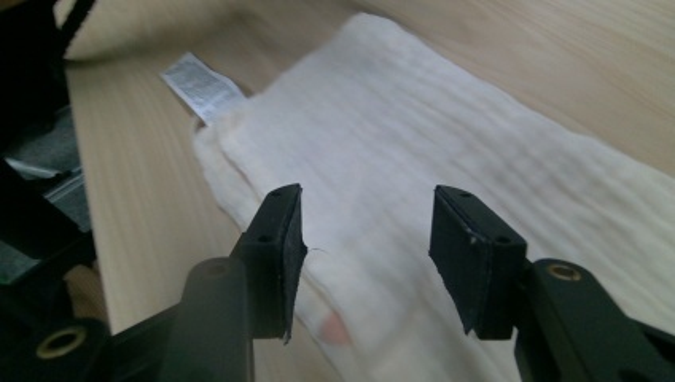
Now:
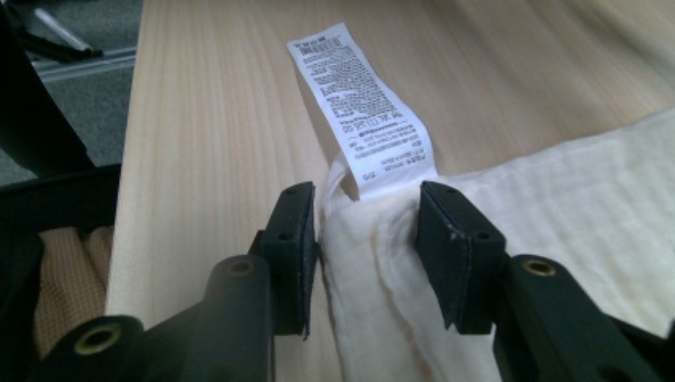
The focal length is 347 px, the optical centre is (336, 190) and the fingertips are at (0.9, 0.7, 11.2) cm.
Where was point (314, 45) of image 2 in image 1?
[176, 69]
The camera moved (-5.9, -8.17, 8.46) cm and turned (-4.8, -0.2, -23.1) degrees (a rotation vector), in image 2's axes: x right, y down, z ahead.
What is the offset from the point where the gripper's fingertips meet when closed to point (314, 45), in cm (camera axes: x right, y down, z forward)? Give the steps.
Same point in image 1: (176, 69)
Lens distortion: small
Corrected for the turn = (176, 69) rotated by (4.8, 0.2, 23.1) degrees = (239, -20)
Parallax in x = 239 - 314 = -75 px
Pixels from centre = 239 - 336 = -97 px
Depth = (focal length * move right - pixels from centre * move ahead) / parallax = (347 * (-5.9) - (-97) * 8.46) / (-75) = (-2047.3 - (-820.62)) / (-75) = -1226.68 / (-75) = 16.4 cm
Right of the camera = (x - centre x) * depth / focal length = (314 - 336) * 16.4 / 347 = -1.0 cm
Down from the camera = (y - centre y) * depth / focal length = (45 - 190) * 16.4 / 347 = -6.9 cm
Offset = (right, down, depth) - fingertips = (-1.0, -6.9, 16.4) - (0.9, 0.7, 11.2) = (-1.9, -7.6, 5.2) cm
Between the fingers? no
